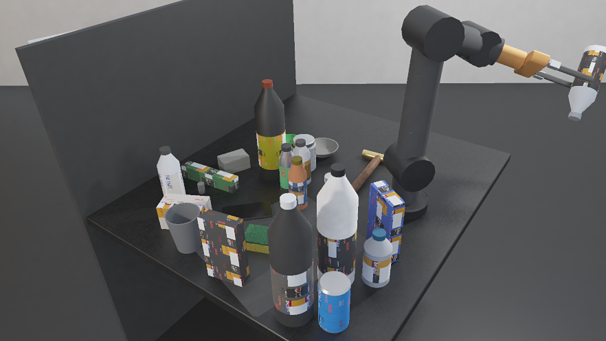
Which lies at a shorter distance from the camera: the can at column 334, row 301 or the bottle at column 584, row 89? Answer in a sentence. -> I'd say the can.
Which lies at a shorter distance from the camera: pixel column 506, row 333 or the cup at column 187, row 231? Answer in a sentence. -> I'd say the cup at column 187, row 231.
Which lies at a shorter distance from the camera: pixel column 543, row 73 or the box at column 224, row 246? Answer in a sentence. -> I'd say the box at column 224, row 246.
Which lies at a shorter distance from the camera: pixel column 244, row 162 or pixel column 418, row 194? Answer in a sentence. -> I'd say pixel column 418, row 194.
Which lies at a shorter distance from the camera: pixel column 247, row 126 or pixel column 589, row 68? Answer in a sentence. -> I'd say pixel column 589, row 68.
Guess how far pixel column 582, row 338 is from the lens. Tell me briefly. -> Looks like 169 centimetres.
